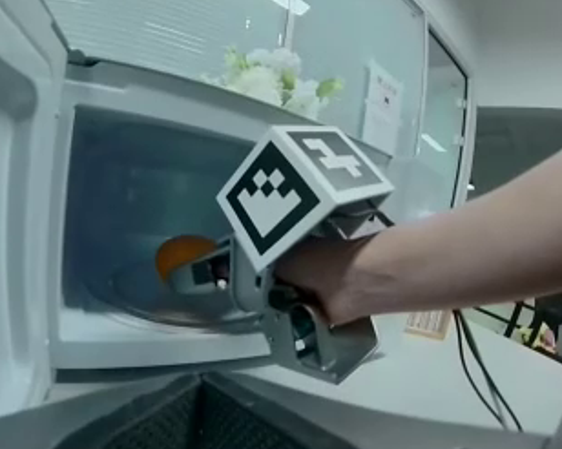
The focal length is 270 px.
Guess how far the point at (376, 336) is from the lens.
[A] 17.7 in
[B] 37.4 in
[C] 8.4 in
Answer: [C]
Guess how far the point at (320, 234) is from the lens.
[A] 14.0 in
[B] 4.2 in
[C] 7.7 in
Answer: [C]
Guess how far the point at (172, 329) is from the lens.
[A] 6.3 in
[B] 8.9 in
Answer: [B]
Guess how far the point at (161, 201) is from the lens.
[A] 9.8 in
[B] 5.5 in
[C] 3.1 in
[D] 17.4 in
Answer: [D]
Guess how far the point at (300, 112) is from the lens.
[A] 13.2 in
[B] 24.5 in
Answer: [A]
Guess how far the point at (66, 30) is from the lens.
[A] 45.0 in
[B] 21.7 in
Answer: [B]
